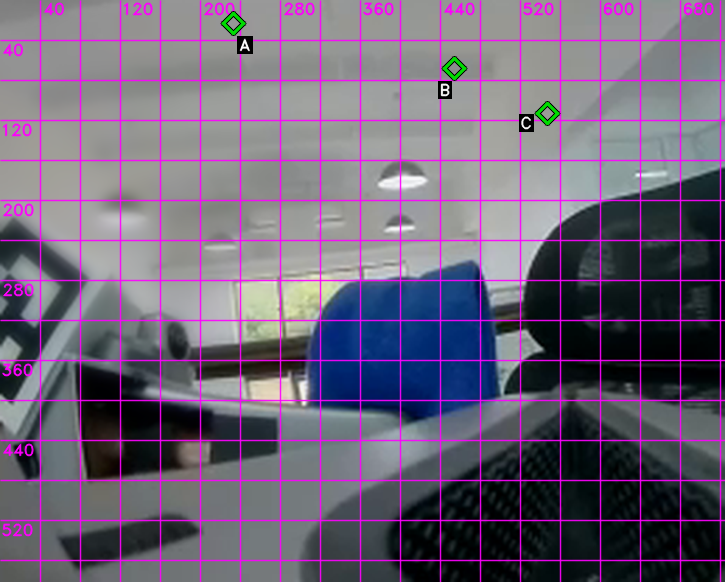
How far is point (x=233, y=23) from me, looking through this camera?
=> 12.4 feet
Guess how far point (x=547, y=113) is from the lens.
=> 10.4 feet
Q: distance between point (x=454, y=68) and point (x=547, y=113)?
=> 5.6 feet
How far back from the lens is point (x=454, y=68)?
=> 14.5 feet
